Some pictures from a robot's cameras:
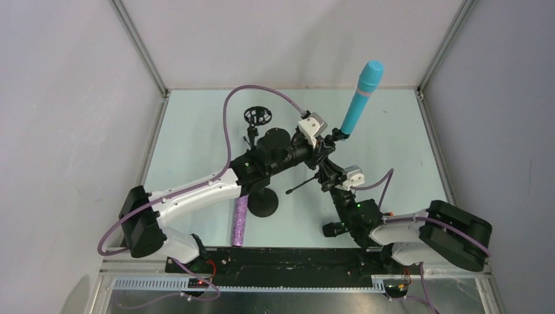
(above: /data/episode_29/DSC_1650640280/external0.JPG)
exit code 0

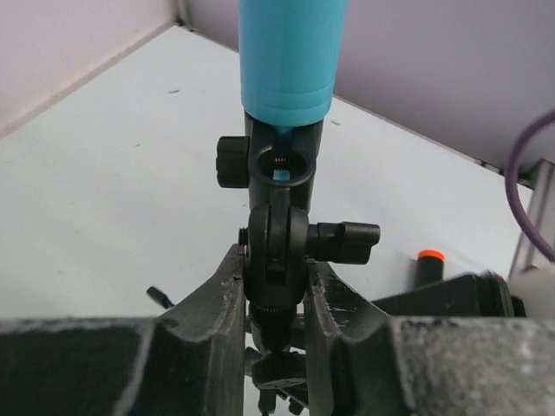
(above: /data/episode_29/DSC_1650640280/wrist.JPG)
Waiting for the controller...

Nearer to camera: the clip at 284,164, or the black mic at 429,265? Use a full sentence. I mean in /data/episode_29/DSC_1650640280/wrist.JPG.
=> Checking the clip at 284,164 against the black mic at 429,265, the one with less depth is the clip.
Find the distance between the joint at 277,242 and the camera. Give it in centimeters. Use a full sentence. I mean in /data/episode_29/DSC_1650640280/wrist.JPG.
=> As far as I can tell, the joint at 277,242 is 11.6 cm from the camera.
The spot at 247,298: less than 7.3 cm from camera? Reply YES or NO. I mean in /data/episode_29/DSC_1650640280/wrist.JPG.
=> NO
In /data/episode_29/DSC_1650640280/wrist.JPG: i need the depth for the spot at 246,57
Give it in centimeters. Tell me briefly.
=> The scene depth at the spot at 246,57 is 11.5 cm.
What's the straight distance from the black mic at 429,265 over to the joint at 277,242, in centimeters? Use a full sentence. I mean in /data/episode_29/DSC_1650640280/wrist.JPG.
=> The real-world distance between the black mic at 429,265 and the joint at 277,242 is approximately 38.4 cm.
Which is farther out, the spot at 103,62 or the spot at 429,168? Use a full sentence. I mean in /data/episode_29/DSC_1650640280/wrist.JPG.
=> Of the spot at 103,62 and the spot at 429,168, the more remote from the camera is the spot at 103,62.
